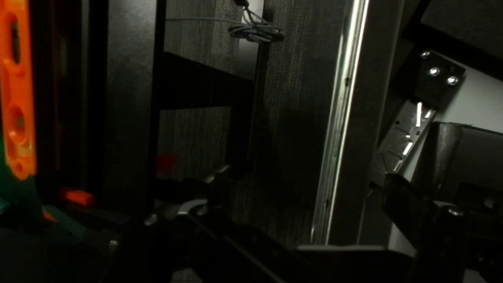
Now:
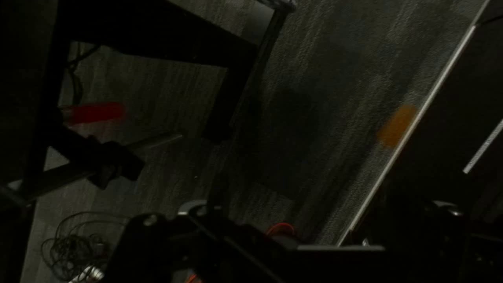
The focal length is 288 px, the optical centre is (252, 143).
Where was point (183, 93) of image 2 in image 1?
[195, 143]
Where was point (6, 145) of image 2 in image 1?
[125, 193]
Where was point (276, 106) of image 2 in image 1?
[284, 129]
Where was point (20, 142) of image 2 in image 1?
[136, 187]
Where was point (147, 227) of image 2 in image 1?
on the gripper
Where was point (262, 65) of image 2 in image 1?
[260, 96]
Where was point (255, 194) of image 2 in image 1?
[289, 217]
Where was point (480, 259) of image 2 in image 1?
on the gripper
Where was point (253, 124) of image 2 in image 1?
[268, 151]
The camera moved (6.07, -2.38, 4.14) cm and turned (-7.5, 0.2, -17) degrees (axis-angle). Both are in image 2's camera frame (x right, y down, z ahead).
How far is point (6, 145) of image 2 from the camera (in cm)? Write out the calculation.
Match in image 1: (125, 193)
Lens distortion: small
Corrected for the turn = (125, 193) rotated by (7.5, -0.2, 17) degrees = (121, 116)
Parallax in x = 121 - 6 = 115 px
Pixels from centre = 121 - 252 = -131 px
Depth = (focal length * move right - pixels from centre * move ahead) / parallax = (288 * 6.07 - (-131) * 4.14) / 115 = (1748.16 - (-542.34)) / 115 = 2290.5 / 115 = 19.9 cm
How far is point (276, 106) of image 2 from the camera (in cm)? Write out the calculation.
Match in image 1: (284, 129)
Lens distortion: small
Corrected for the turn = (284, 129) rotated by (7.5, -0.2, 17) degrees = (292, 101)
Parallax in x = 292 - 276 = 16 px
Pixels from centre = 292 - 252 = 40 px
Depth = (focal length * move right - pixels from centre * move ahead) / parallax = (288 * 6.07 - 40 * 4.14) / 16 = (1748.16 - 165.6) / 16 = 1582.56 / 16 = 98.9 cm
